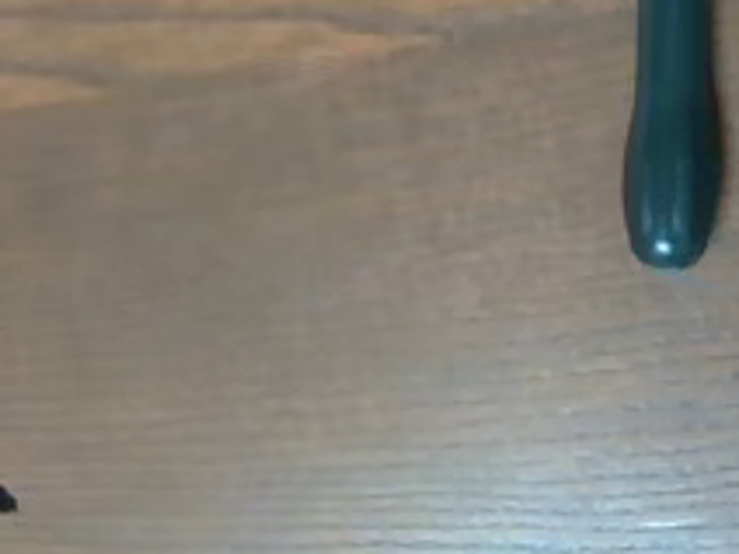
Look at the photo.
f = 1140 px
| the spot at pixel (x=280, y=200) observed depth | 32.7 cm. |
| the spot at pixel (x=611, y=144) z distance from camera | 28.8 cm. |
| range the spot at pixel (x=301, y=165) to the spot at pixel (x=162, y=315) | 6.0 cm. |
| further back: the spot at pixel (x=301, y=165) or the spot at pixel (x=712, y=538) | The spot at pixel (x=301, y=165). |
